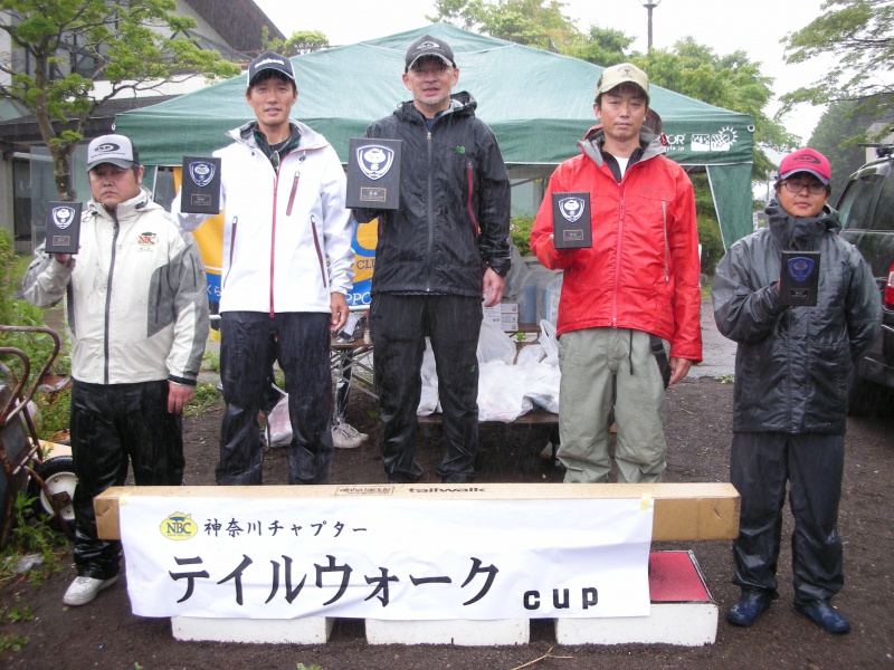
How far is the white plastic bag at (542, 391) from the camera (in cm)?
459.4
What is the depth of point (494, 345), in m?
4.918
